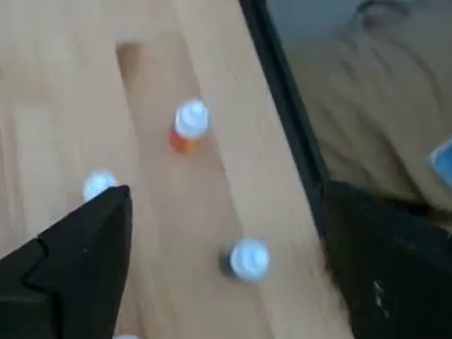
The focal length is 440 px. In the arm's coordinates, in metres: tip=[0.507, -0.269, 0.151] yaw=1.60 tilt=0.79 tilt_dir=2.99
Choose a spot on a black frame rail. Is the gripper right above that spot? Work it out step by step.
Black frame rail: pixel (267, 46)
Spot straight below the gripper: (156, 259)
Offset right in the picture ≈ 0.071 m
Offset up in the picture ≈ 0.139 m
Picture right, in the arm's axes = (cos(yaw), sin(yaw)) = (cos(1.60), sin(1.60)) = (-0.029, 1.000)
Picture up, in the arm's axes = (-sin(yaw), cos(yaw)) = (-1.000, -0.029)
Move = offset right × picture right + offset up × picture up = 0.071 × (-0.029, 1.000) + 0.139 × (-1.000, -0.029) = (-0.141, 0.067) m
Target = tip + move = (0.507, -0.269) + (-0.141, 0.067) = (0.366, -0.202) m
Length of the move = √((-0.141)² + 0.067²) = 0.156 m
Lined up (within 0.02 m)? 0.156 ≥ 0.02, so no
